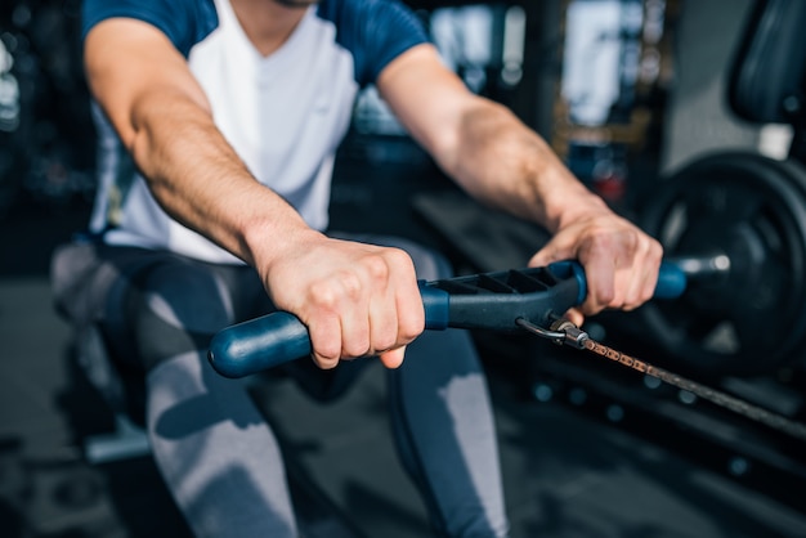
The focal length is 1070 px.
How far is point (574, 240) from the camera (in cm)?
119.5
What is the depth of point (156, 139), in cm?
111.4
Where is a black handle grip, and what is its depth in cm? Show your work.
Position in the image: (439, 312)
Opposite edges: (207, 354), (679, 269)
Size in the image = √((679 − 207)² + (354 − 269)²) = 480 px
Physical size ≈ 44.0 cm
Depth = focal length × physical size ÷ size in the image = 1070 × 44.0 ÷ 480 = 98.1 cm
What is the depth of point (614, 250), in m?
1.150
